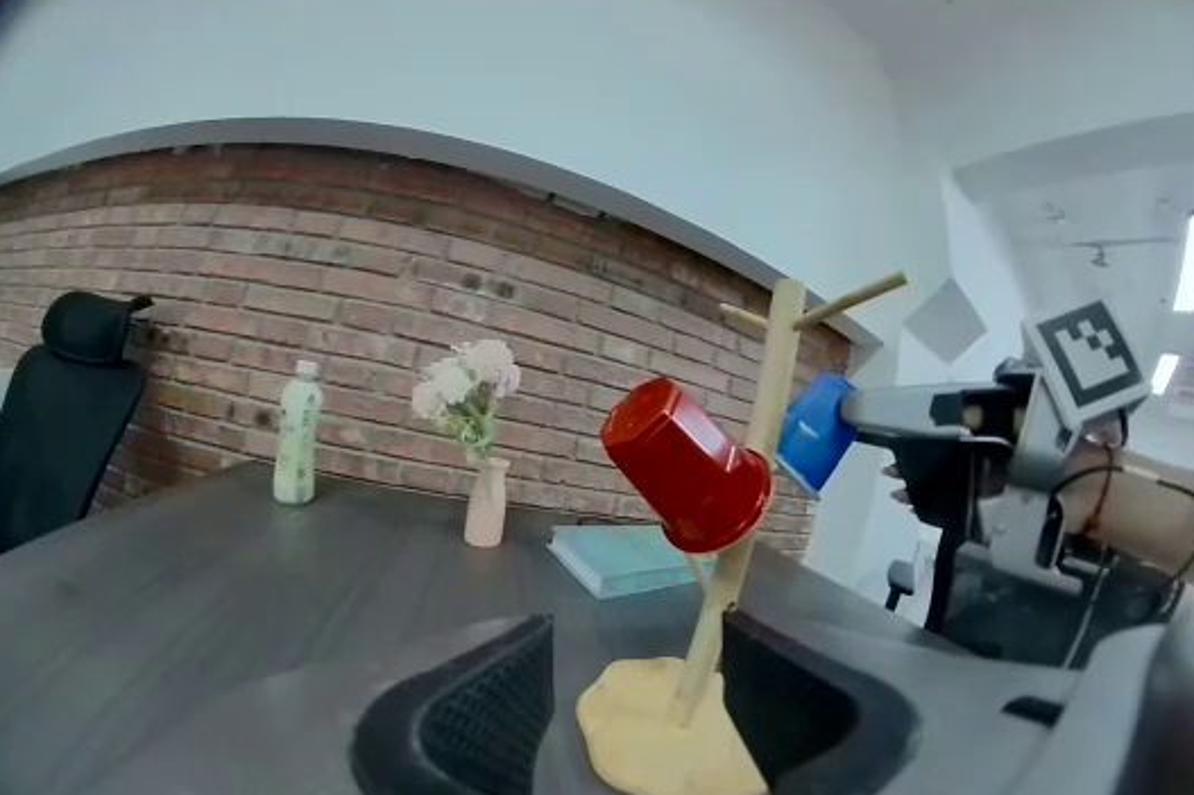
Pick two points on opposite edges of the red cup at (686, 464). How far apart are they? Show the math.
Physical span ~ 4.9 cm
Edges: (650, 501), (720, 431)
Span in pixels = sqrt((720 - 650)**2 + (501 - 431)**2) = 99 px
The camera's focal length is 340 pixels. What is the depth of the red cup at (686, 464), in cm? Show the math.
Depth = focal length * physical span / span in pixels = 340 * 4.9 / 99 = 16.8 cm
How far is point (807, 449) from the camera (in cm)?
20.8
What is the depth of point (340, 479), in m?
0.552
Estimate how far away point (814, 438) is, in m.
0.207
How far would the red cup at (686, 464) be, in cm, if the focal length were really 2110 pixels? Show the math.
Depth = focal length * physical span / span in pixels = 2110 * 4.9 / 99 = 104.4 cm
